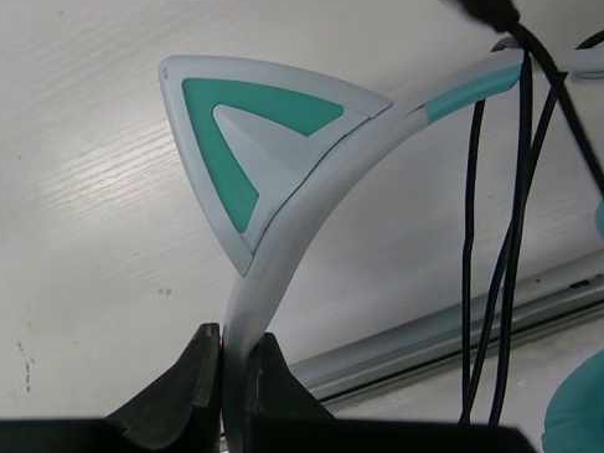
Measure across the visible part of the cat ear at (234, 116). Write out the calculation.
Physical span: about 4.0 cm
Endpoints: (167, 59), (305, 178)
Span in pixels = sqrt((305 - 167)^2 + (178 - 59)^2) = 182 px
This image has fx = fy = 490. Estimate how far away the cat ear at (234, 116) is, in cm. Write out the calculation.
Distance = focal length * physical span / span in pixels = 490 * 4.0 / 182 = 10.8 cm
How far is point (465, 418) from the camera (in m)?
0.336
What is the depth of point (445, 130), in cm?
29.2
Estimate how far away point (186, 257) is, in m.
0.325
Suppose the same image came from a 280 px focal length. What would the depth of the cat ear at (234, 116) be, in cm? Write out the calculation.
Distance = focal length * physical span / span in pixels = 280 * 4.0 / 182 = 6.2 cm
